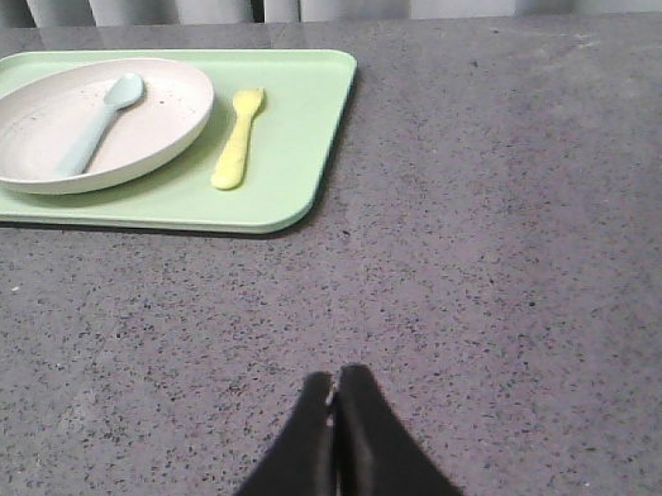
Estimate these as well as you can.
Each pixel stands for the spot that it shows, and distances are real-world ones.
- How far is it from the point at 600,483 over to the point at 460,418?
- Approximately 6.4 centimetres
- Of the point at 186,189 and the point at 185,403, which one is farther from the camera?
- The point at 186,189
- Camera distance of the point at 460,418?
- Approximately 29.7 centimetres
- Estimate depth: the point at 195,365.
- Approximately 33.5 centimetres
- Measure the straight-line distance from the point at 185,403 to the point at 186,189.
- Approximately 18.8 centimetres
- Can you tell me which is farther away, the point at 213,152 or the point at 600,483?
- The point at 213,152
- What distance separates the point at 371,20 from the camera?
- Approximately 68.7 centimetres
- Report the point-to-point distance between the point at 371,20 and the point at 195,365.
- Approximately 48.5 centimetres
